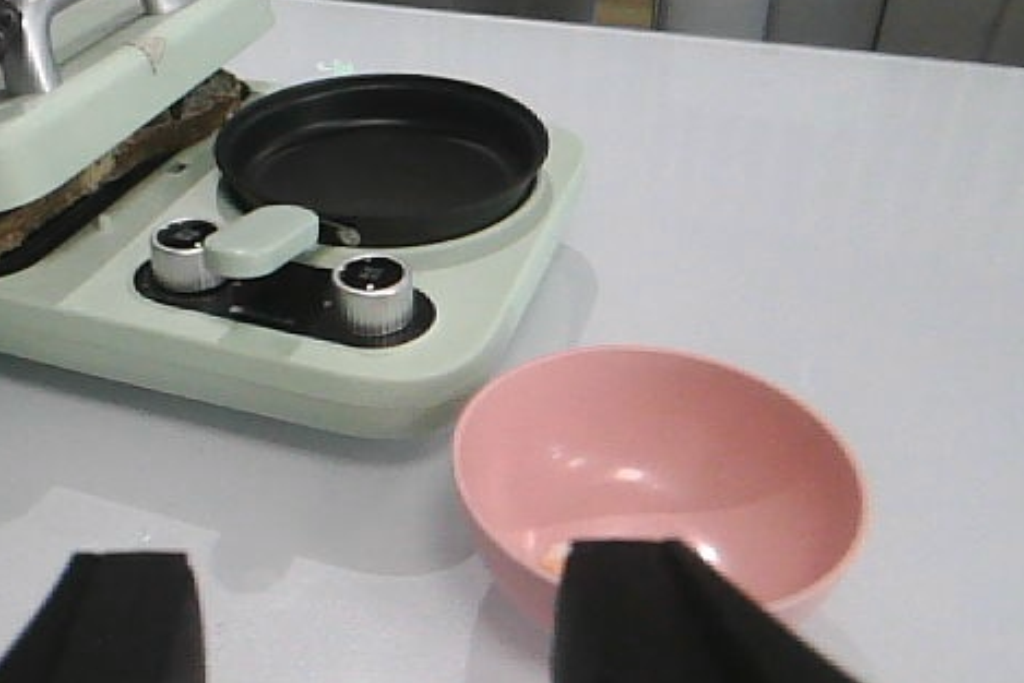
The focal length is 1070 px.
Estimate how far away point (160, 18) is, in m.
0.521
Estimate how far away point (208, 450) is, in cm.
45.7
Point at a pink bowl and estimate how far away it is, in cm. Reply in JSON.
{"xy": [610, 441], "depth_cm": 41.0}
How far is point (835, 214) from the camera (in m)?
0.616
